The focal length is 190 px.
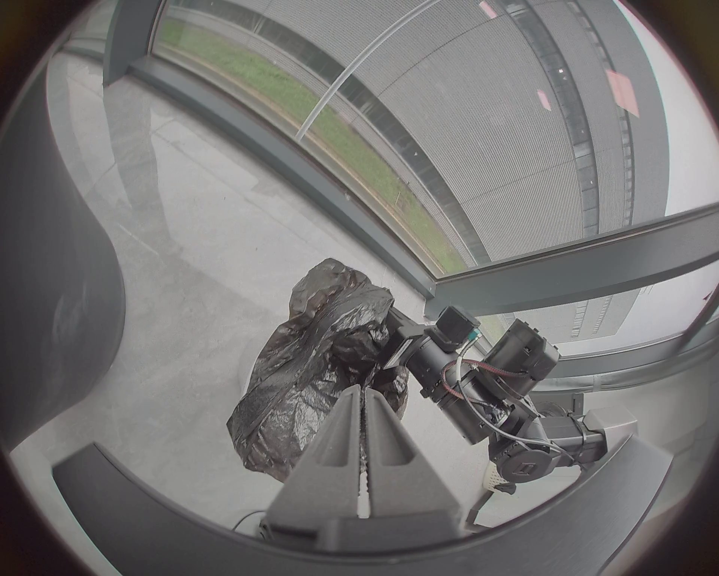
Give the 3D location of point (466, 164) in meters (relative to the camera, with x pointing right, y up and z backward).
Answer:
(0.258, 0.301, -0.383)

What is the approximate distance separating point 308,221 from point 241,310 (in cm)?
28.5

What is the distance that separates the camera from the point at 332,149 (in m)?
0.45

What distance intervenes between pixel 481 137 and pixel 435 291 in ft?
1.93

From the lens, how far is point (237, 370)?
0.32 metres

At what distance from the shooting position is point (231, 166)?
36.7cm

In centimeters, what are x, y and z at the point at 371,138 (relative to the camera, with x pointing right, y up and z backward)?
(2.9, 37.2, -40.2)

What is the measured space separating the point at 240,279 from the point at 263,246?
9.2 centimetres

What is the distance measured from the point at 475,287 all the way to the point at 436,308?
0.17m

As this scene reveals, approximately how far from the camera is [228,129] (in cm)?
34.1

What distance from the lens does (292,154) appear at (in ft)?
1.43

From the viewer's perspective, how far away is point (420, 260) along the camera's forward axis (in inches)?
28.51

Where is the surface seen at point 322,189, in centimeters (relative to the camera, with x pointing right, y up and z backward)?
(-10.2, 26.8, -48.5)

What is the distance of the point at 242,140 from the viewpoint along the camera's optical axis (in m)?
0.37

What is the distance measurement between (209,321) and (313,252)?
11.43 inches

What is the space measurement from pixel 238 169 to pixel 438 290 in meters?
0.80

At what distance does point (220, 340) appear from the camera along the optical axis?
31.5 cm

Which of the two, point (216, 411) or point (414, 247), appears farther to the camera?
point (414, 247)

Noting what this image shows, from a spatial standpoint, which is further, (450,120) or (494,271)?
(494,271)

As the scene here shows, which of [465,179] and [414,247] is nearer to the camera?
[465,179]

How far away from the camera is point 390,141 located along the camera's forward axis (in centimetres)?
39.6

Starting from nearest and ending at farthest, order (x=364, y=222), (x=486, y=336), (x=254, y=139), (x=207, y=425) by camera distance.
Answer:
(x=207, y=425) → (x=254, y=139) → (x=364, y=222) → (x=486, y=336)

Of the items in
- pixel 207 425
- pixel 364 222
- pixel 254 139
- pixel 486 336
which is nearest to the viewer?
pixel 207 425
